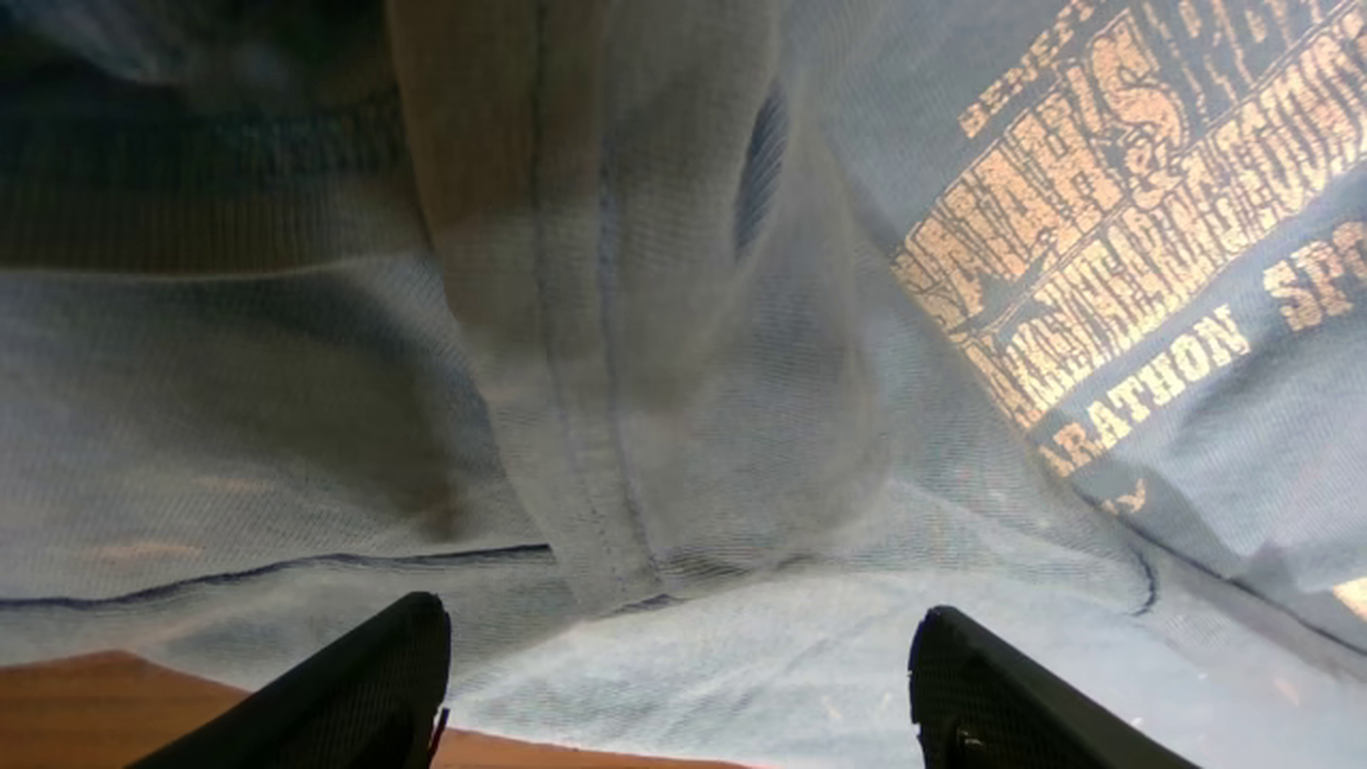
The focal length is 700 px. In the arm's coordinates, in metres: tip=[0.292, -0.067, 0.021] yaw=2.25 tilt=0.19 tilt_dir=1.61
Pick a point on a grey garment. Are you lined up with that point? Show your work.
Grey garment: at (648, 436)
Going straight down, the gripper lands at: (665, 544)
Offset right in the image ~ -0.003 m
Offset up in the image ~ 0.025 m
Image right, in the arm's axes = (cos(yaw), sin(yaw)) = (cos(2.25), sin(2.25)) = (-0.628, 0.778)
Image up, in the arm's axes = (-sin(yaw), cos(yaw)) = (-0.778, -0.628)
Move = offset right * image right + offset up * image up = -0.003 * (-0.628, 0.778) + 0.025 * (-0.778, -0.628) = (-0.018, -0.018) m
Goal = tip + move = (0.292, -0.067) + (-0.018, -0.018) = (0.274, -0.085) m
Distance to move = sqrt((-0.018)**2 + (-0.018)**2) = 0.025 m
Lined up (within 0.02 m)? 0.025 >= 0.02, so no
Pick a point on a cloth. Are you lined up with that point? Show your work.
Cloth: at (594, 221)
Going straight down, the gripper lands at: (665, 544)
Offset right in the image ~ -0.008 m
Offset up in the image ~ 0.058 m
Image right, in the arm's axes = (cos(yaw), sin(yaw)) = (cos(2.25), sin(2.25)) = (-0.628, 0.778)
Image up, in the arm's axes = (-sin(yaw), cos(yaw)) = (-0.778, -0.628)
Move = offset right * image right + offset up * image up = -0.008 * (-0.628, 0.778) + 0.058 * (-0.778, -0.628) = (-0.040, -0.043) m
Goal = tip + move = (0.292, -0.067) + (-0.040, -0.043) = (0.252, -0.110) m
Distance to move = sqrt((-0.040)**2 + (-0.043)**2) = 0.059 m
Lined up (within 0.02 m)? 0.059 >= 0.02, so no
